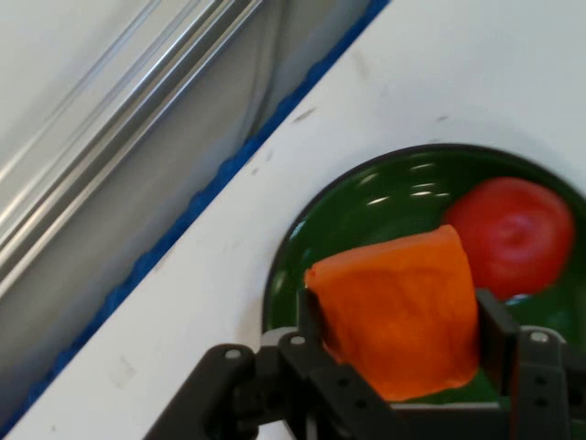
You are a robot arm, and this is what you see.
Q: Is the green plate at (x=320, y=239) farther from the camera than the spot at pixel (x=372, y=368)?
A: yes
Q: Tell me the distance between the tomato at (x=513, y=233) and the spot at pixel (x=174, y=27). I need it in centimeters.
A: It comes to 33.2 cm.
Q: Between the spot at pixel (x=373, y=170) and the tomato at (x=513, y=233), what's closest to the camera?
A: The nearer one is the tomato at (x=513, y=233).
